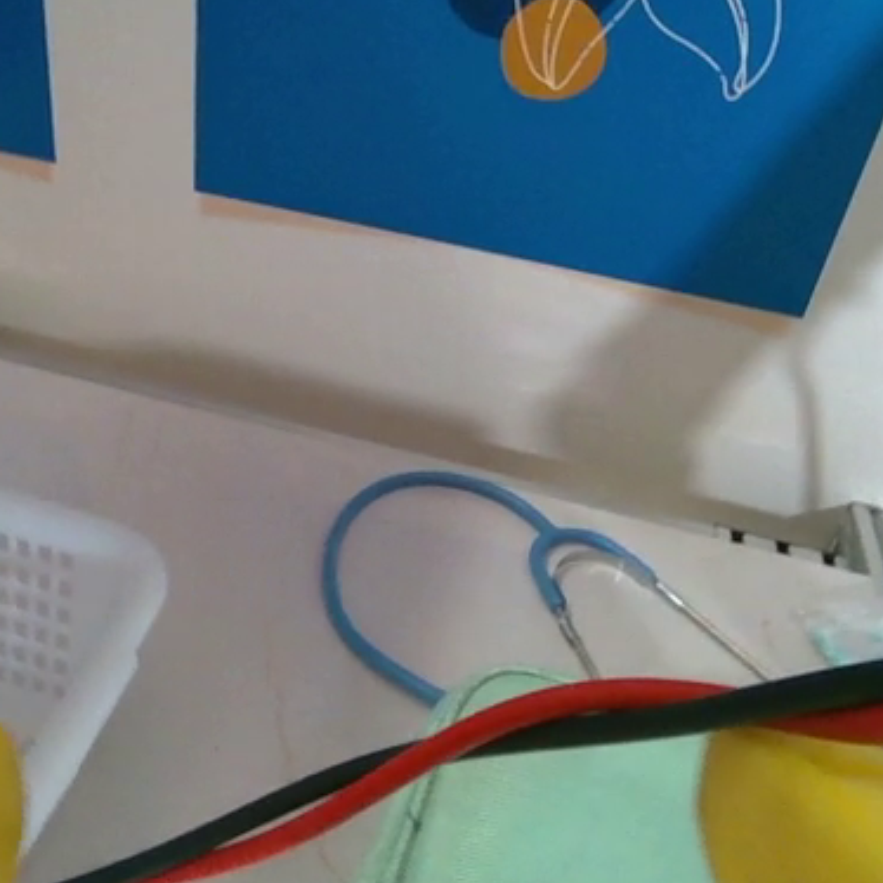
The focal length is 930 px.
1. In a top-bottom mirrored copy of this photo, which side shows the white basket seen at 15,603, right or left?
left
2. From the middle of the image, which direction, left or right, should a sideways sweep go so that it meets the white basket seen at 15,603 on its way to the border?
left
